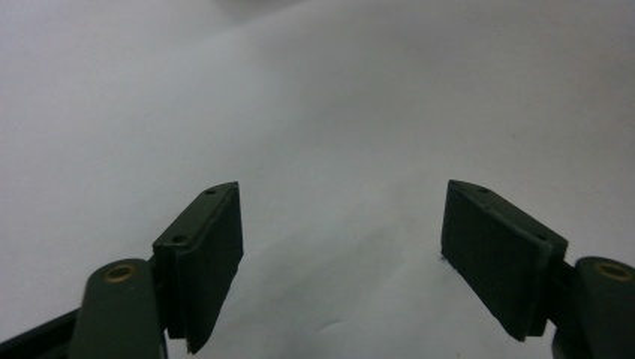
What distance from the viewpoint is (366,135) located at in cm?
15.0

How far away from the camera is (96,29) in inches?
7.47

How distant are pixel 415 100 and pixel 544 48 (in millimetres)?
86

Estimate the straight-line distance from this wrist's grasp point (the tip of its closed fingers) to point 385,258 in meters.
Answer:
0.03

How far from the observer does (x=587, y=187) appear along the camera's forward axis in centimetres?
13.6

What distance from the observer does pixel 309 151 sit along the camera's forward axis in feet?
0.48

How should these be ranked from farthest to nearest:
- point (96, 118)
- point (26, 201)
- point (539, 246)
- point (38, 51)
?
1. point (38, 51)
2. point (96, 118)
3. point (26, 201)
4. point (539, 246)

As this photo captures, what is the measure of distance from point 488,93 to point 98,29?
8.74 inches

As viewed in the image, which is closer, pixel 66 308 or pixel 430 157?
pixel 66 308

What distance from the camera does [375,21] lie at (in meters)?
0.19

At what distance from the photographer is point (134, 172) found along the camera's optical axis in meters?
0.14

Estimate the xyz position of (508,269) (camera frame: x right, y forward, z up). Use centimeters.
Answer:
(4.3, 7.2, -2.0)

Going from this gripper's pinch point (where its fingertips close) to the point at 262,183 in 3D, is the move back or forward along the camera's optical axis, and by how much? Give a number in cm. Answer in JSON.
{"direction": "forward", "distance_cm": 2.6}

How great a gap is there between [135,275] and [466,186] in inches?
3.28

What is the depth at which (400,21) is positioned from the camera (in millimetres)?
190

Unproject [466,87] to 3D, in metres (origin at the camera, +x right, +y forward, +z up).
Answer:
(0.077, 0.164, 0.047)

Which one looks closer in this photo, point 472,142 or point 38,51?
point 472,142

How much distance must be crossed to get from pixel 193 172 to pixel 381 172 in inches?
3.20

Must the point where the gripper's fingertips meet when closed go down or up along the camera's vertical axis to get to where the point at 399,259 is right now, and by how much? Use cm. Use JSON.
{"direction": "down", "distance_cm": 2.4}

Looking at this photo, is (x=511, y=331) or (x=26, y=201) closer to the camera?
(x=511, y=331)

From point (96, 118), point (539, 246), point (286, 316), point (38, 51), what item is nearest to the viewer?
point (539, 246)

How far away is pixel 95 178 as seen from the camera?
0.14m

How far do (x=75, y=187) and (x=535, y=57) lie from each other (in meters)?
0.24

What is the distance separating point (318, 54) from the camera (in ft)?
0.58

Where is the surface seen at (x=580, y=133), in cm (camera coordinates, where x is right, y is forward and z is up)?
(12.3, 14.9, 2.1)

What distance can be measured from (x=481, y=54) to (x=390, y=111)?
6.8cm

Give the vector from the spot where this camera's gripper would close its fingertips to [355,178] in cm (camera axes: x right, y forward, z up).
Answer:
(0.6, 2.7, 0.7)
